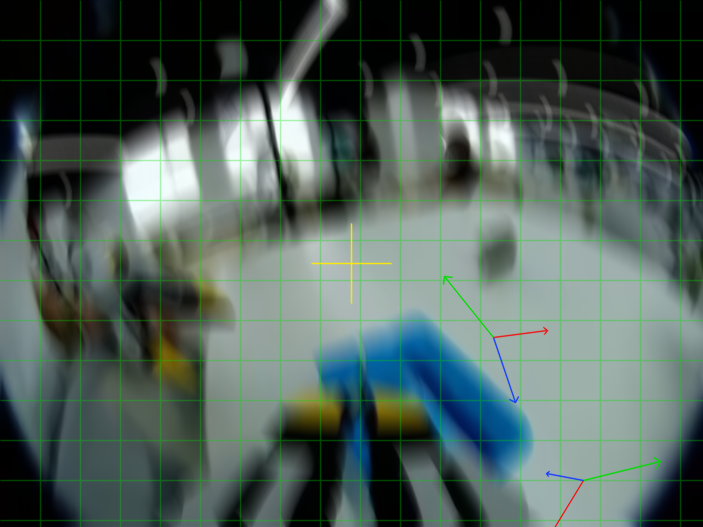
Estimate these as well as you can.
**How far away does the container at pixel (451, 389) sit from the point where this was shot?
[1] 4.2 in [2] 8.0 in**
2

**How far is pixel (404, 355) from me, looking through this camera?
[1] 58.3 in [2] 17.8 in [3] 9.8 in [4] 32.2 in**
3

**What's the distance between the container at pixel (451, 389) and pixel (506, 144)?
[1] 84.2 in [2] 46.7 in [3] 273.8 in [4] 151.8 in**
3

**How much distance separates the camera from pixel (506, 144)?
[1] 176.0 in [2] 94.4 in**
1

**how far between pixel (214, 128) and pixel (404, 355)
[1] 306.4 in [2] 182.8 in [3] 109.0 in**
2

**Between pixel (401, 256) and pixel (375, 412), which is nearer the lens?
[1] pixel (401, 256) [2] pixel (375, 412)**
2

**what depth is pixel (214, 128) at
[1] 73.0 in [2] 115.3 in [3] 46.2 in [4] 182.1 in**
2

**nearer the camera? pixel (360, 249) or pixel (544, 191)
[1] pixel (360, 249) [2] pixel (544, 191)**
1

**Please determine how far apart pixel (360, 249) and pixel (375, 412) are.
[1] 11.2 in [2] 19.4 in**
2

